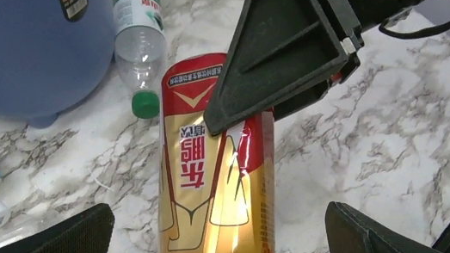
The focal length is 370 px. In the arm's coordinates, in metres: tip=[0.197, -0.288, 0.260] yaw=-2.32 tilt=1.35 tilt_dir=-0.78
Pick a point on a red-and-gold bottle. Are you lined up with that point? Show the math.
Red-and-gold bottle: at (217, 237)
Going straight down, the gripper lands at: (210, 240)
Gap right in the image ≈ 0.004 m
Gap up in the image ≈ 0.001 m
Image right, in the arm's axes = (cos(yaw), sin(yaw)) = (cos(-2.32), sin(-2.32)) = (-0.681, -0.732)
Image up, in the arm's axes = (-sin(yaw), cos(yaw)) = (0.732, -0.681)
Move = gap right · image right + gap up · image up = 0.004 · (-0.681, -0.732) + 0.001 · (0.732, -0.681) = (-0.002, -0.004) m
New position = tip + move = (0.197, -0.288) + (-0.002, -0.004) = (0.195, -0.292) m
Length of the move = √((-0.002)² + (-0.004)²) = 0.004 m
Lined up (within 0.02 m)? 0.004 < 0.02, so yes
